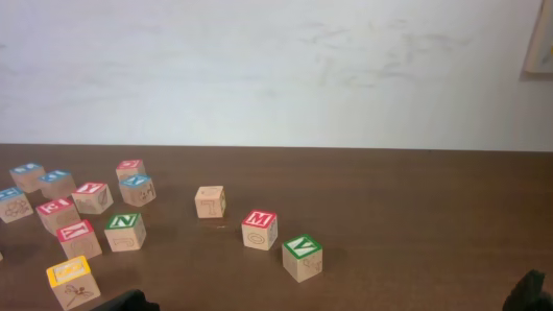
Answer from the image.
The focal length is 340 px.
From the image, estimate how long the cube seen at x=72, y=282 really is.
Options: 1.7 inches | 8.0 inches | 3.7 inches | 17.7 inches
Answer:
1.7 inches
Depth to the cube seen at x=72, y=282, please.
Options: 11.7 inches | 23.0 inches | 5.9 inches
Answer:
11.7 inches
